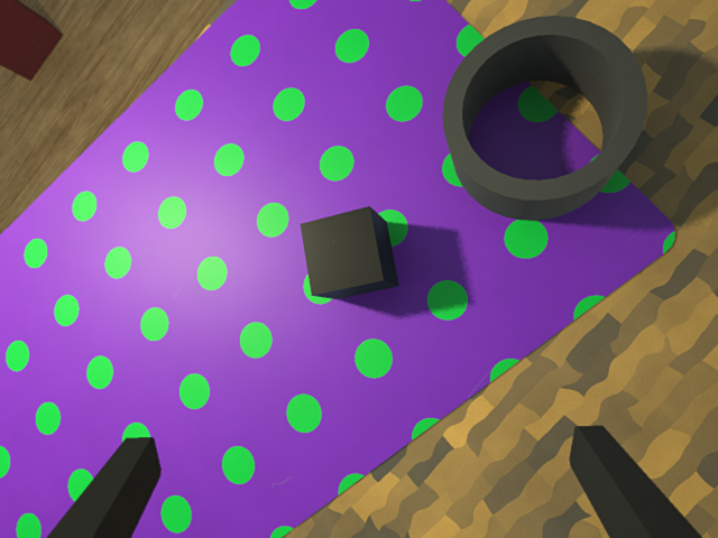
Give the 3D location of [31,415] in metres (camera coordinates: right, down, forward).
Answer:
(-0.253, 0.113, 0.368)

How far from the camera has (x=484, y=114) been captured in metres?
0.295

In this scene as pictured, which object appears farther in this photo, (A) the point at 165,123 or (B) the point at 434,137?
(A) the point at 165,123

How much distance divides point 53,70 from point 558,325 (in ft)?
4.866

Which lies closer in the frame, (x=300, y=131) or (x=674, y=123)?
(x=674, y=123)

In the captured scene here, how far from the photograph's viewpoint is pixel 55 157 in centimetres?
123.8

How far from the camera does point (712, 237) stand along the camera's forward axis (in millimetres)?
254

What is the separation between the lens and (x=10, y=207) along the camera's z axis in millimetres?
1263

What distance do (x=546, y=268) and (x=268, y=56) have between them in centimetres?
24.1

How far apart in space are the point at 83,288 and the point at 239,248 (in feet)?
0.449

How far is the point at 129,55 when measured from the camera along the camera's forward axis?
1206mm

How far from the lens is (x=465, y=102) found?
0.256 meters

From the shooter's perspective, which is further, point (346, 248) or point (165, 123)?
point (165, 123)

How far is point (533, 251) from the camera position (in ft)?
0.910

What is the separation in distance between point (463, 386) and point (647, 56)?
0.217 m

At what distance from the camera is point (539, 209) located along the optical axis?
251mm

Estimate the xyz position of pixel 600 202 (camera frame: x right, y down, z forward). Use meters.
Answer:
(0.137, -0.038, 0.270)
